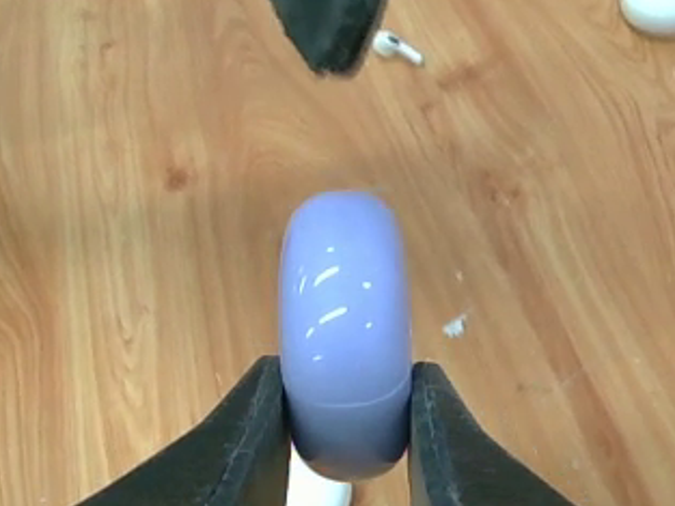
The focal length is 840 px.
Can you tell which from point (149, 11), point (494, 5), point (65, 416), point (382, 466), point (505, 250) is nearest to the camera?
point (382, 466)

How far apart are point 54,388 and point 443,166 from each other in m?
0.217

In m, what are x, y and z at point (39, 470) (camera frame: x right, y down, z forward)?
(-0.125, 0.092, 0.358)

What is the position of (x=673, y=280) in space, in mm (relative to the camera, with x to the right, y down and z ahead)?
(155, 13, 377)

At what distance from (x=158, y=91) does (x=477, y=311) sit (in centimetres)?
23.9

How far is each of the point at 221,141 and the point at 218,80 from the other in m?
0.050

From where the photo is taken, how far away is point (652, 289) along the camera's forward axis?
0.376 meters

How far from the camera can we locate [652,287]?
0.376m

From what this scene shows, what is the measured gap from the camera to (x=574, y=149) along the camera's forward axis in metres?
0.433

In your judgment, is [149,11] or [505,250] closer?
[505,250]

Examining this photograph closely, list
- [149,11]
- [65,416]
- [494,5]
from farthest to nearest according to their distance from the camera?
[149,11] > [494,5] > [65,416]

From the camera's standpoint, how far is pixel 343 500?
0.319m

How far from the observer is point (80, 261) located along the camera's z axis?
426mm

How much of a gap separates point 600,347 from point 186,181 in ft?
0.752

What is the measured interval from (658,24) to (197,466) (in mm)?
450

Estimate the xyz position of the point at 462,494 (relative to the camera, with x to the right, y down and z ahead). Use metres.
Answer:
(0.013, 0.025, 0.086)

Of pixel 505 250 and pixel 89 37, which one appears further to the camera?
pixel 89 37

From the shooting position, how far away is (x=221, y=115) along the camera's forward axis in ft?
1.574

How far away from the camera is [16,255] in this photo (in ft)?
1.421

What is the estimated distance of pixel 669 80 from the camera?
1.497 ft

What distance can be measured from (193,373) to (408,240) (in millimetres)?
120

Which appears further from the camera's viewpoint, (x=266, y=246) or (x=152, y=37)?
(x=152, y=37)

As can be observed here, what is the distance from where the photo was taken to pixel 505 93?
0.465m
